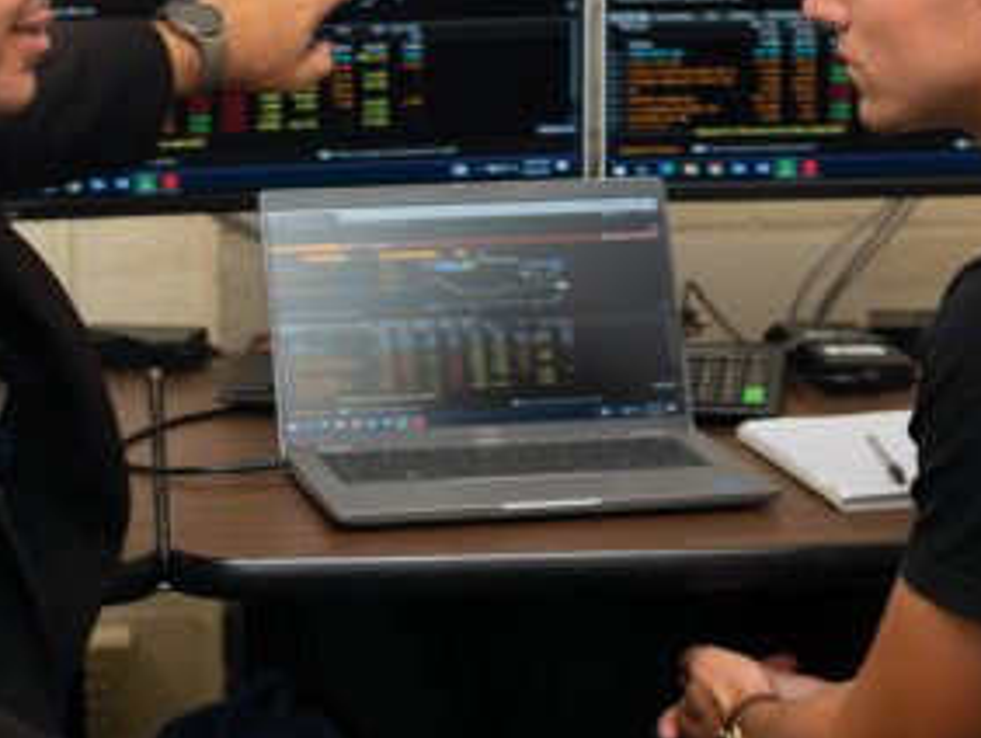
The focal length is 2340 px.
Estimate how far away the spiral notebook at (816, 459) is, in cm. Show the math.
Edges: (736, 433), (910, 422)
Real span ≈ 14.8 cm
Span in pixels = √((910 − 736)² + (433 − 422)²) = 174 px
Depth = focal length × real span / span in pixels = 2340 × 14.8 / 174 = 199.0 cm
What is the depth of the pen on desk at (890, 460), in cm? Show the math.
Edges: (871, 434), (905, 486)
Real span ≈ 5.2 cm
Span in pixels = √((905 − 871)² + (486 − 434)²) = 62 px
Depth = focal length × real span / span in pixels = 2340 × 5.2 / 62 = 196.3 cm
